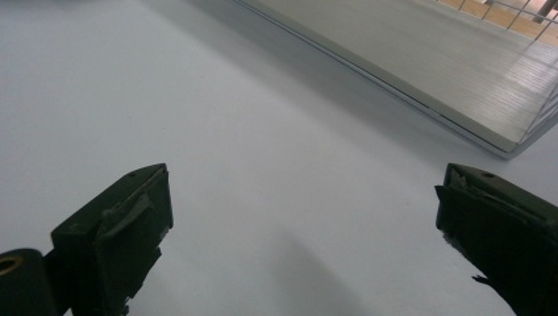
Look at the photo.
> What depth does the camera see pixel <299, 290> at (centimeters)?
Approximately 14.4cm.
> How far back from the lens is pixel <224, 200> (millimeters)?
I'd estimate 172mm.
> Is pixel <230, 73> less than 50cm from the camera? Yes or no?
Yes.
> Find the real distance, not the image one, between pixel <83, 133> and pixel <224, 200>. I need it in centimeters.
They're about 11.3cm apart.
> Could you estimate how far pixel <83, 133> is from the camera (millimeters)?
Maybe 196mm.
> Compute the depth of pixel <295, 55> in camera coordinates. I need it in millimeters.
I'd say 262mm.
